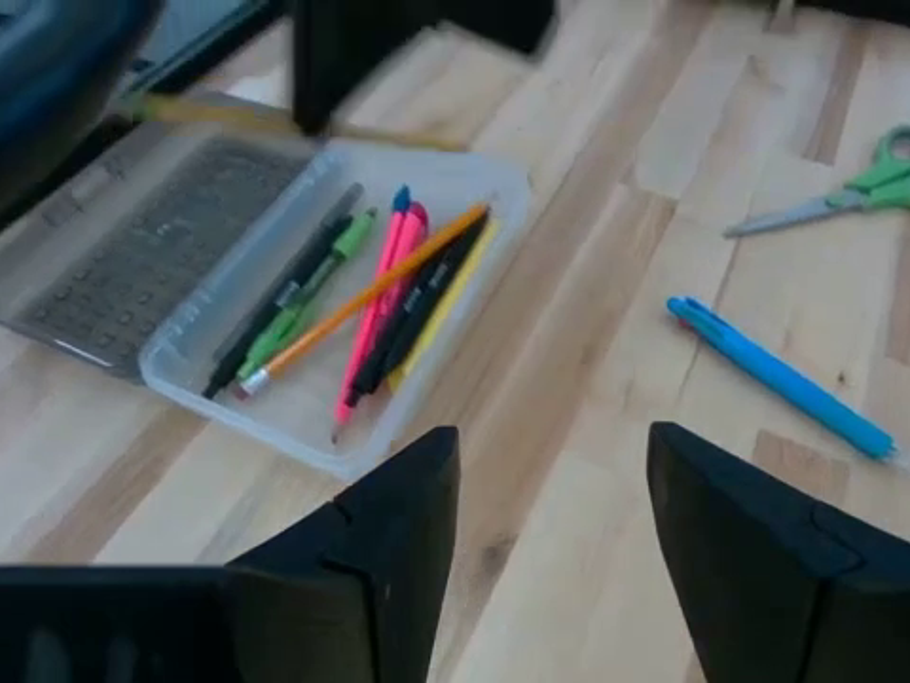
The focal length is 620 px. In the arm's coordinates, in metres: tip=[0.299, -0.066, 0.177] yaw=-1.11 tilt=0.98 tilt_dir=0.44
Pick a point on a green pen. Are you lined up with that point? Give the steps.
Green pen: at (292, 319)
Spot straight below the gripper: (513, 653)
Error right in the image ≈ -0.126 m
Error up in the image ≈ 0.171 m
Image right, in the arm's axes = (cos(yaw), sin(yaw)) = (cos(-1.11), sin(-1.11)) = (0.445, -0.896)
Image up, in the arm's axes = (-sin(yaw), cos(yaw)) = (0.896, 0.445)
Move = error right · image right + error up · image up = -0.126 · (0.445, -0.896) + 0.171 · (0.896, 0.445) = (0.097, 0.189) m
Goal = tip + move = (0.299, -0.066) + (0.097, 0.189) = (0.396, 0.123) m
Distance to move = √(0.097² + 0.189²) = 0.212 m
Lined up (within 0.02 m)? 0.212 ≥ 0.02, so no
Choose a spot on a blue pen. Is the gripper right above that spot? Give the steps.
Blue pen: at (730, 342)
Spot straight below the gripper: (513, 653)
Error right in the image ≈ 0.119 m
Error up in the image ≈ 0.153 m
Image right, in the arm's axes = (cos(yaw), sin(yaw)) = (cos(-1.11), sin(-1.11)) = (0.445, -0.896)
Image up, in the arm's axes = (-sin(yaw), cos(yaw)) = (0.896, 0.445)
Move = error right · image right + error up · image up = 0.119 · (0.445, -0.896) + 0.153 · (0.896, 0.445) = (0.190, -0.039) m
Goal = tip + move = (0.299, -0.066) + (0.190, -0.039) = (0.489, -0.105) m
Distance to move = √(0.190² + (-0.039)²) = 0.194 m
Lined up (within 0.02 m)? 0.194 ≥ 0.02, so no
